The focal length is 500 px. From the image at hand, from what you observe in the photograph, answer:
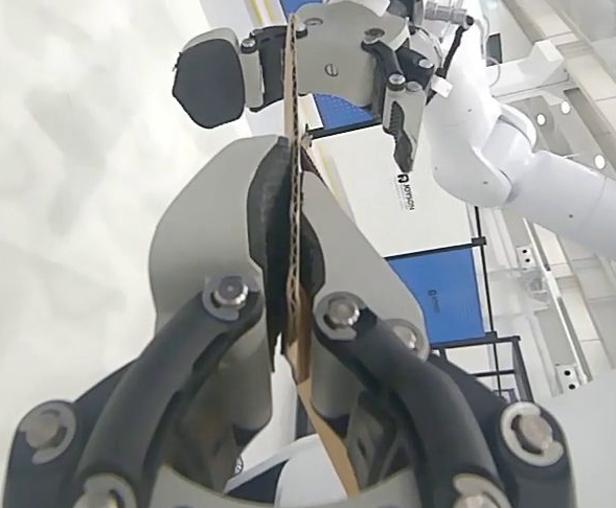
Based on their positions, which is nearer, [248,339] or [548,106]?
[248,339]

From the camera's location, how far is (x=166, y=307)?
97mm

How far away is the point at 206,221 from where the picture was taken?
0.352ft

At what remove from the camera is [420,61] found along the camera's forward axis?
0.950 ft

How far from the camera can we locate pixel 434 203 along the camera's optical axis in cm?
414.5

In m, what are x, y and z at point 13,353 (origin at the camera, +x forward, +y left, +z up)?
(0.284, 0.167, -0.057)

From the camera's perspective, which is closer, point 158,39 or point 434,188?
point 158,39

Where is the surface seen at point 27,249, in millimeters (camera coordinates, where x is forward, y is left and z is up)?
(300, 171, 2)

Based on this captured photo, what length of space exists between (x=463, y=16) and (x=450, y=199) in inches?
153.95

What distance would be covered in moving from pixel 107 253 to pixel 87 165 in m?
0.068

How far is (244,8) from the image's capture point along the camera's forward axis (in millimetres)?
2777

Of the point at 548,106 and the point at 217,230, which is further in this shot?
the point at 548,106

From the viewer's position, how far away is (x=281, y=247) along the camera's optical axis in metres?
0.121

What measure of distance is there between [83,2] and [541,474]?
439 mm

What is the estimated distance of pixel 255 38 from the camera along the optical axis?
28.4cm

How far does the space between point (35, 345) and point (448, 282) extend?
4.625 metres

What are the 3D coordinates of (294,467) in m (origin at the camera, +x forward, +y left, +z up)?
(0.629, 0.016, -0.252)

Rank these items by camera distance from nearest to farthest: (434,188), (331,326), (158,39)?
(331,326)
(158,39)
(434,188)

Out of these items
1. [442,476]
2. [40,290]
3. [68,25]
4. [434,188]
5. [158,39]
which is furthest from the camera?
[434,188]

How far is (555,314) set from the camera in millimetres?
5403

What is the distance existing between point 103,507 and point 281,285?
63 millimetres

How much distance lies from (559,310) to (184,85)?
574.8 centimetres

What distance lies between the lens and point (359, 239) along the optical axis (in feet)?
0.362
